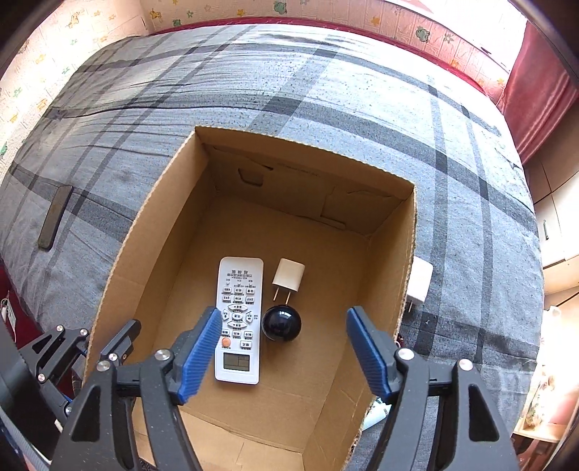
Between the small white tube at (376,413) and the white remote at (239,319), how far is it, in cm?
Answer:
18.6 centimetres
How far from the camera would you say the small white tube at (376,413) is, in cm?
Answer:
18.2 centimetres
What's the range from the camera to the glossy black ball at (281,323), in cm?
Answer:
19.8 centimetres
